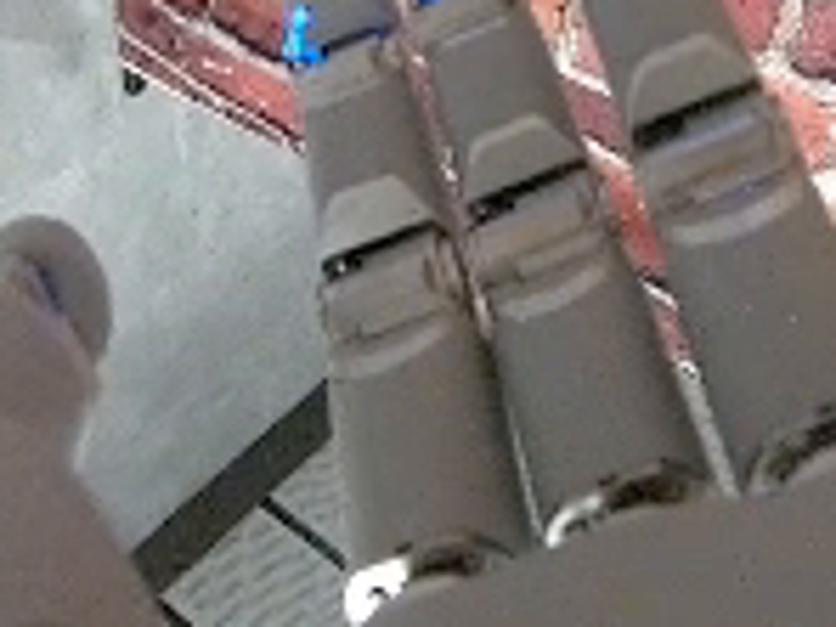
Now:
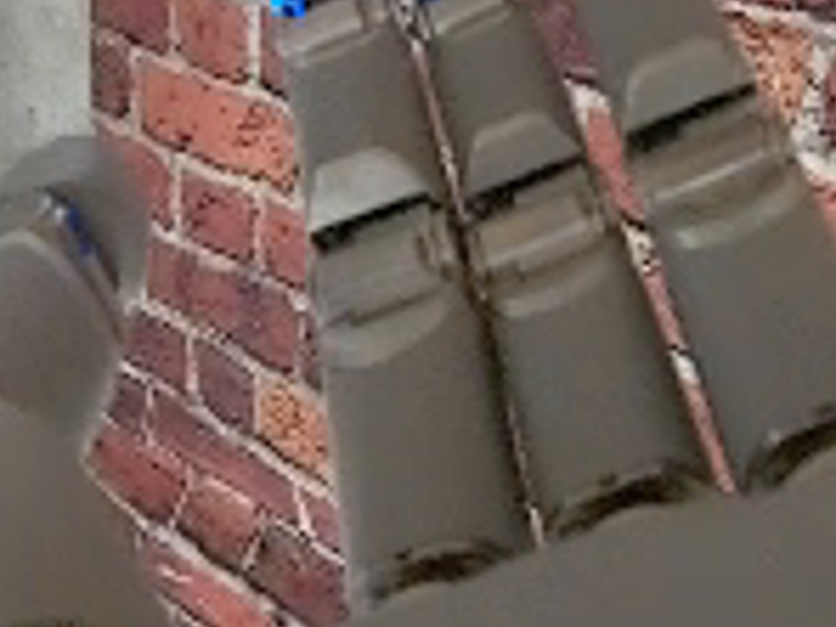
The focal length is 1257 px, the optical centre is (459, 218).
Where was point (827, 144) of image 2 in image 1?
out of view
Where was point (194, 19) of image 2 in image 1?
out of view
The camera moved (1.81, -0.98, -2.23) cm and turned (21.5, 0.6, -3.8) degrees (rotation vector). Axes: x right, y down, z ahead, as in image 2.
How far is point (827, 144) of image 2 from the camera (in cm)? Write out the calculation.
In image 1: out of view, so can't triangulate
Depth ≈ 66.0 cm
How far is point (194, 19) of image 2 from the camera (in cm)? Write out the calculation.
In image 1: out of view, so can't triangulate
Depth ≈ 97.8 cm
